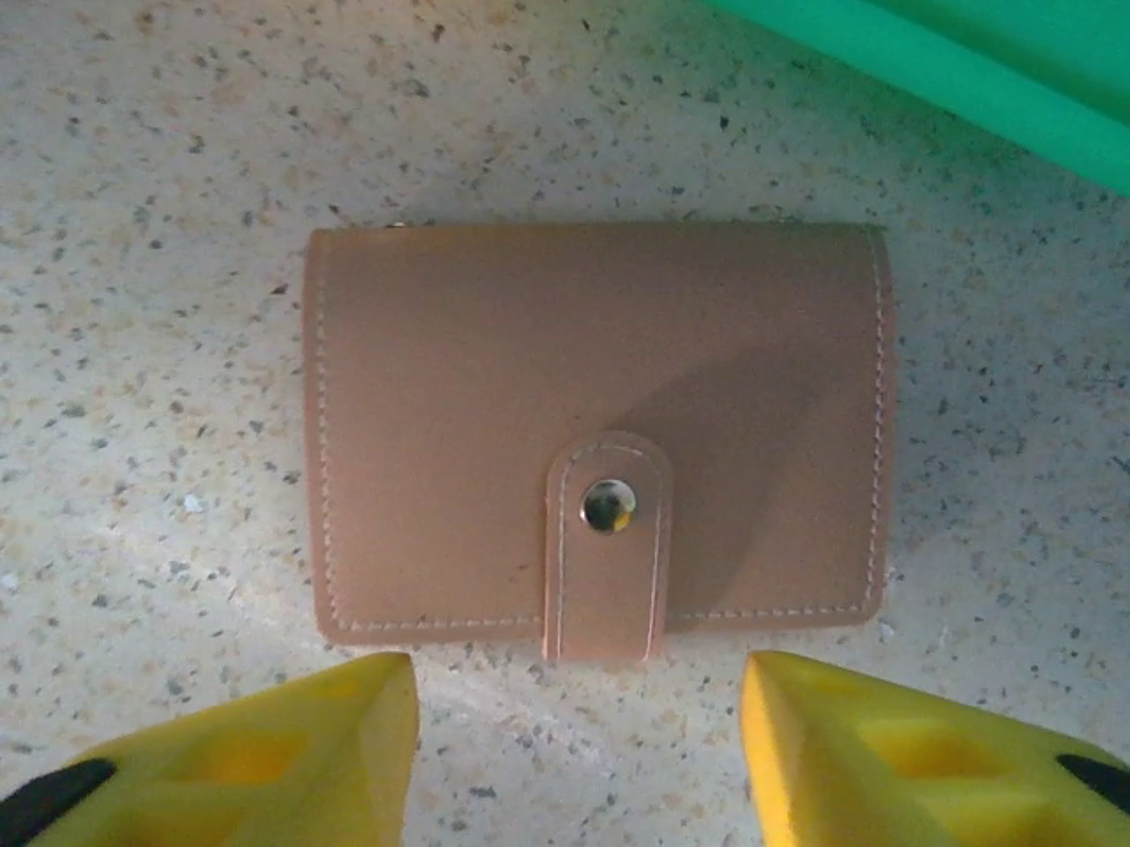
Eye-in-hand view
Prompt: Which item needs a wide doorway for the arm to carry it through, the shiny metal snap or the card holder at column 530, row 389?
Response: the card holder

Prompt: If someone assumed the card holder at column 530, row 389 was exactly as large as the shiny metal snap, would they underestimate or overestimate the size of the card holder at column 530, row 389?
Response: underestimate

